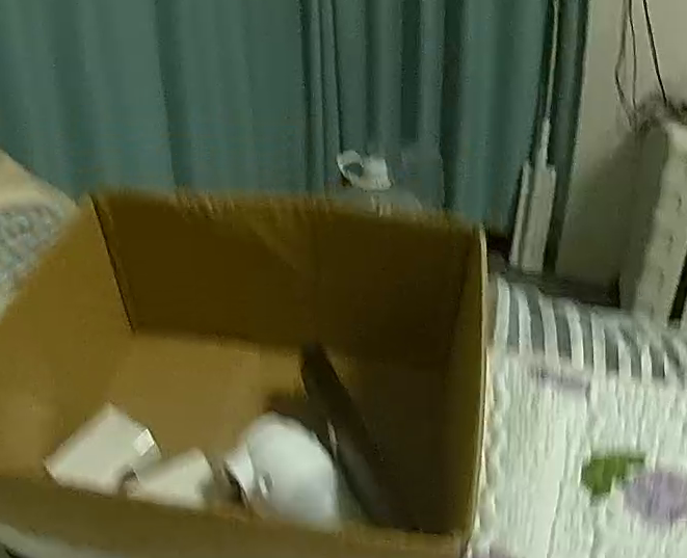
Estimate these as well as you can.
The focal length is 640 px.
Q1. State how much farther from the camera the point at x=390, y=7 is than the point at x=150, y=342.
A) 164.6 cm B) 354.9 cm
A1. A) 164.6 cm

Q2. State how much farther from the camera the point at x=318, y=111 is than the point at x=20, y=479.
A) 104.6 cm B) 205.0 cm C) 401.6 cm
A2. B) 205.0 cm

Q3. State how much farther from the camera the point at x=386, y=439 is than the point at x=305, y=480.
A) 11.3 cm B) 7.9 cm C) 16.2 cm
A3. B) 7.9 cm

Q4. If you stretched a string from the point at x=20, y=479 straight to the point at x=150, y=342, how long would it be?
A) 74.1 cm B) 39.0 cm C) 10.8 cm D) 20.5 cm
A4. D) 20.5 cm

